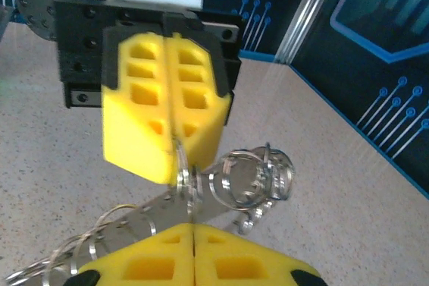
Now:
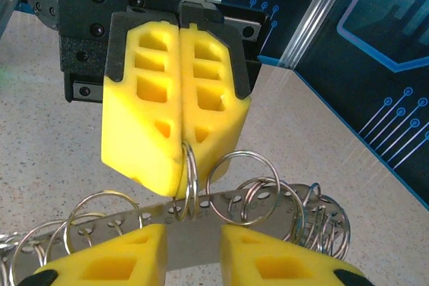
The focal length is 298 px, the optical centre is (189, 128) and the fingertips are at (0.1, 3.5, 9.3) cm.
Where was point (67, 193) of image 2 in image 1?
[65, 198]
